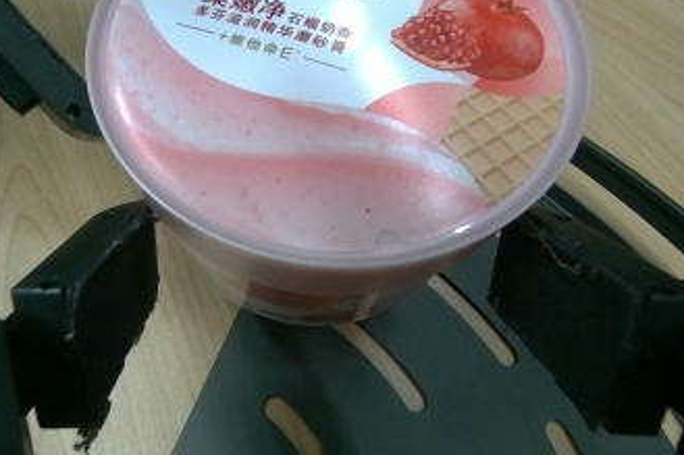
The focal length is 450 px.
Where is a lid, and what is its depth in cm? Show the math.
Pixel: (339, 96)
Endpoints: (96, 110), (587, 110)
Apparent size = 587 − 96 = 491 px
Physical size ≈ 7.9 cm
Depth = focal length × physical size / apparent size = 450 × 7.9 / 491 = 7.2 cm
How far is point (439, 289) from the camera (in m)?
0.182
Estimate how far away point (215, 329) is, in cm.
17.3
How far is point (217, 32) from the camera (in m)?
0.078
